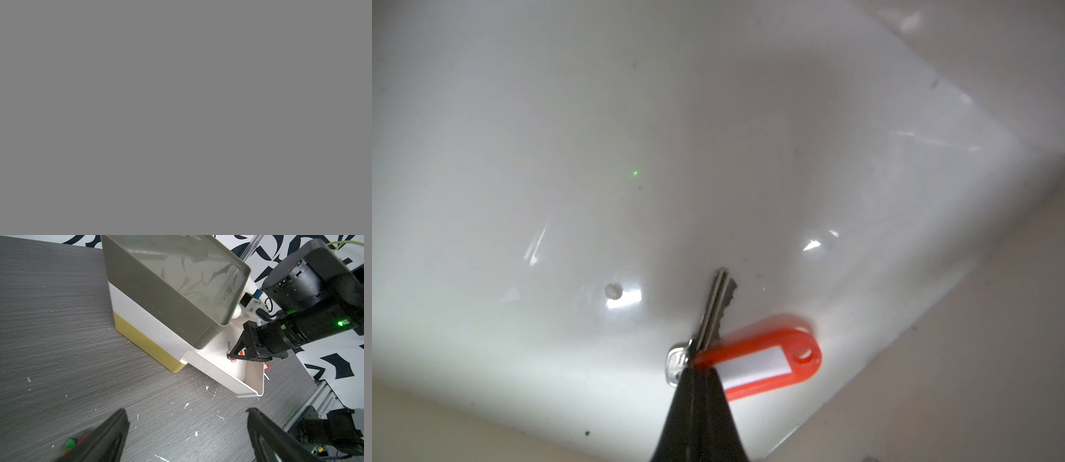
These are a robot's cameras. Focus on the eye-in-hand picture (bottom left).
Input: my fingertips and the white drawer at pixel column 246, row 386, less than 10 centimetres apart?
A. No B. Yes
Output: A.
